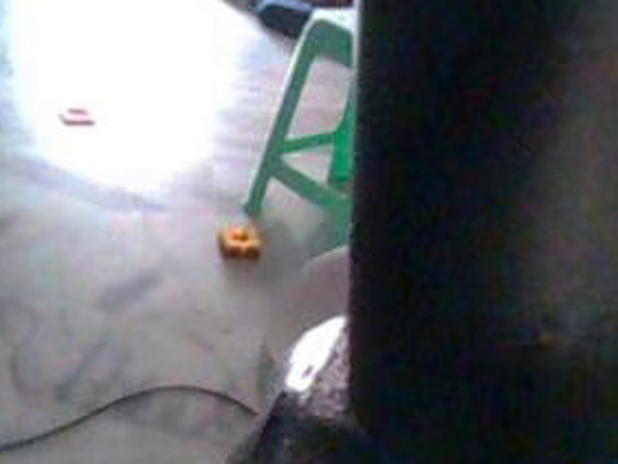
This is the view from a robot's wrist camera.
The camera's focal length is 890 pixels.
By my estimate, the surface at column 535, row 410 is 6 cm from the camera.
The camera is separated from the surface at column 504, row 234 by 6 cm.
The camera sees the surface at column 522, row 445 at a depth of 6 cm.
From where the picture was taken, the surface at column 56, row 370 is about 134 cm away.
In this image, the depth of the surface at column 352, row 456 is roughly 7 cm.
The actual distance between the surface at column 56, row 370 and the surface at column 280, row 416 is close to 133 cm.
The surface at column 352, row 456 lies at a distance from the surface at column 601, row 460 of about 2 cm.
